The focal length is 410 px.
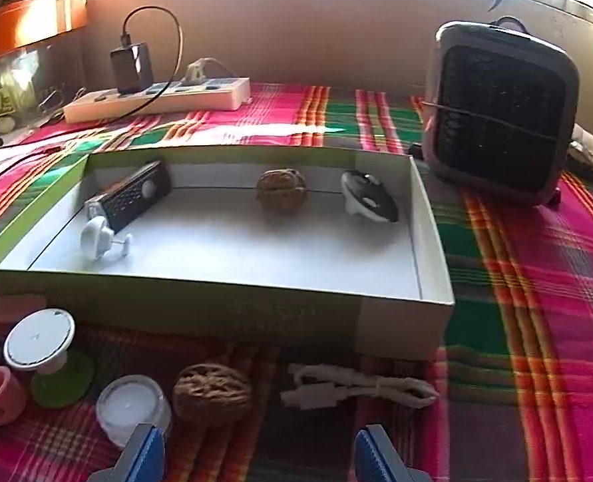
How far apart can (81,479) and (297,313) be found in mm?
109

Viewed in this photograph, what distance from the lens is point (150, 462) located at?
0.299 ft

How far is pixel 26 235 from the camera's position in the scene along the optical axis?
0.22m

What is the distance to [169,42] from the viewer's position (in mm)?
623

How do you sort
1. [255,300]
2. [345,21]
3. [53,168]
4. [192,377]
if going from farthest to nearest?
[345,21] → [53,168] → [255,300] → [192,377]

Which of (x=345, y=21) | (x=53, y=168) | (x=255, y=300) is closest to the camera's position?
(x=255, y=300)

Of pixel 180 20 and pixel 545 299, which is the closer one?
pixel 545 299

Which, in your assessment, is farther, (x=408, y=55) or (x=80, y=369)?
(x=408, y=55)

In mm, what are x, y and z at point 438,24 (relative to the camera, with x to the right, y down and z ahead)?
(216, -337, 534)

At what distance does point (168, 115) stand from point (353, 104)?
225mm

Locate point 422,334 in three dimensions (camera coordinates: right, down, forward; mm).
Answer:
(52, 36, 158)

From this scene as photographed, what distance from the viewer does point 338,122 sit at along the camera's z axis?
438 millimetres

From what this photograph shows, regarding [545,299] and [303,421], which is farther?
[545,299]

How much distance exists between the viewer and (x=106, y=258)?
23.1cm

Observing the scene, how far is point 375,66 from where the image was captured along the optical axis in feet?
1.95

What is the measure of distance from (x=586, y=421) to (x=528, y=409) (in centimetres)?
3.5

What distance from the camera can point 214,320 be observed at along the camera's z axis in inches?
6.70

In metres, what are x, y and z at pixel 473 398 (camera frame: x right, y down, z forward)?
(0.078, 0.064, 0.156)

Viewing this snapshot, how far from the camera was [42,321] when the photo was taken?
0.15 meters

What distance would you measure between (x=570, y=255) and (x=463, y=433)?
0.18 meters

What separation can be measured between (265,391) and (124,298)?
7.4cm

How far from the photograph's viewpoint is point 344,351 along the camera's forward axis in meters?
0.17

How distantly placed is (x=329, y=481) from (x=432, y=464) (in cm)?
4.1
